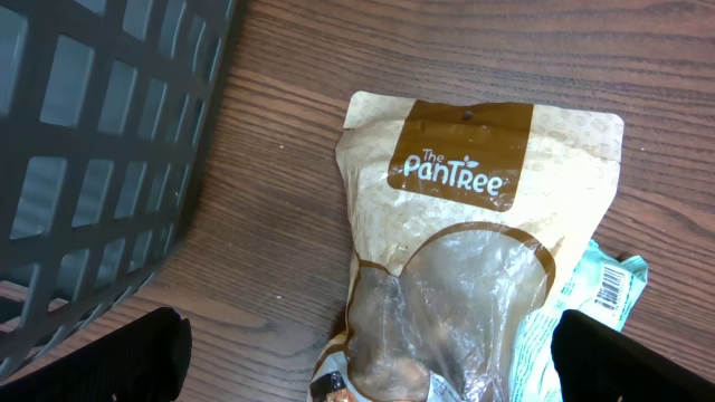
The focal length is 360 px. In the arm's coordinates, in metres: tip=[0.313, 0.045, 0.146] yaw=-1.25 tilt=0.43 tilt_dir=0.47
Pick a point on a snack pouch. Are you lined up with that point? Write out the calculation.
Snack pouch: pixel (480, 180)
Going straight down, the gripper lands at: (369, 256)
Gap right in the picture ≈ 0.059 m
Gap up in the picture ≈ 0.044 m
Picture right, in the arm's axes = (cos(yaw), sin(yaw)) = (cos(-1.25), sin(-1.25)) = (0.315, -0.949)
Picture up, in the arm's axes = (-sin(yaw), cos(yaw)) = (0.949, 0.315)
Move = gap right × picture right + gap up × picture up = 0.059 × (0.315, -0.949) + 0.044 × (0.949, 0.315) = (0.060, -0.042) m
Target = tip + move = (0.313, 0.045) + (0.060, -0.042) = (0.373, 0.003) m
Distance to move = √(0.060² + (-0.042)²) = 0.073 m
Lined up (within 0.02 m)? 0.073 ≥ 0.02, so no
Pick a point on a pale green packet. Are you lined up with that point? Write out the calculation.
Pale green packet: pixel (601, 290)
Going straight down, the gripper lands at: (369, 256)
Gap right in the picture ≈ 0.139 m
Gap up in the picture ≈ -0.021 m
Picture right, in the arm's axes = (cos(yaw), sin(yaw)) = (cos(-1.25), sin(-1.25)) = (0.315, -0.949)
Picture up, in the arm's axes = (-sin(yaw), cos(yaw)) = (0.949, 0.315)
Move = gap right × picture right + gap up × picture up = 0.139 × (0.315, -0.949) + (-0.021) × (0.949, 0.315) = (0.024, -0.139) m
Target = tip + move = (0.313, 0.045) + (0.024, -0.139) = (0.337, -0.094) m
Distance to move = √(0.024² + (-0.139)²) = 0.141 m
Lined up (within 0.02 m)? 0.141 ≥ 0.02, so no
